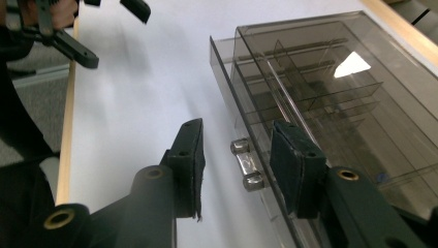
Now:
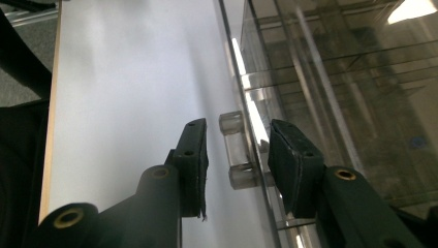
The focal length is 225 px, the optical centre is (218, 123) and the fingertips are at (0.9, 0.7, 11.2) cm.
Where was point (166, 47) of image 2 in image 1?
[168, 101]
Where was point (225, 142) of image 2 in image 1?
[237, 159]
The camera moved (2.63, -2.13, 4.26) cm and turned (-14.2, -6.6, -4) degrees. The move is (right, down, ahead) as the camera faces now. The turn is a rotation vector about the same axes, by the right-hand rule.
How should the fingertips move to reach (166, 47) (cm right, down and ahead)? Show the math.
Match in image 1: (168, 101)
Lens distortion: small
Without the rotation = (168, 101) rotated by (14.2, 6.6, 4) degrees = (196, 40)
Parallax in x = 196 - 166 = 30 px
Pixels from centre = 196 - 218 = -22 px
Depth = (focal length · move right - pixels from centre · move ahead) / parallax = (225 · 2.63 - (-22) · 4.26) / 30 = (591.75 - (-93.72)) / 30 = 685.47 / 30 = 22.8 cm
Right of the camera = (x - centre x) · depth / focal length = (166 - 218) · 22.8 / 225 = -5.3 cm
Down from the camera = (y - centre y) · depth / focal length = (47 - 123) · 22.8 / 225 = -7.7 cm
From the fingertips = (right, down, depth) - fingertips = (-5.3, -7.7, 22.8) - (0.9, 0.7, 11.2) = (-6.2, -8.4, 11.6) cm
If I closed now, would that point be between the fingertips? no
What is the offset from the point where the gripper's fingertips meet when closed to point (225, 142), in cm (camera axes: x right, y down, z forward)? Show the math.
Match in image 1: (237, 159)
Lens distortion: small
Without the rotation = (237, 159) rotated by (14.2, 6.6, 4) degrees = (263, 105)
Parallax in x = 263 - 225 = 38 px
Pixels from centre = 263 - 218 = 45 px
Depth = (focal length · move right - pixels from centre · move ahead) / parallax = (225 · 2.63 - 45 · 4.26) / 38 = (591.75 - 191.7) / 38 = 400.05 / 38 = 10.5 cm
Right of the camera = (x - centre x) · depth / focal length = (225 - 218) · 10.5 / 225 = 0.3 cm
Down from the camera = (y - centre y) · depth / focal length = (142 - 123) · 10.5 / 225 = 0.9 cm
From the fingertips = (right, down, depth) - fingertips = (0.3, 0.9, 10.5) - (0.9, 0.7, 11.2) = (-0.6, 0.2, -0.7) cm
If I closed now, would that point be between the fingertips? yes
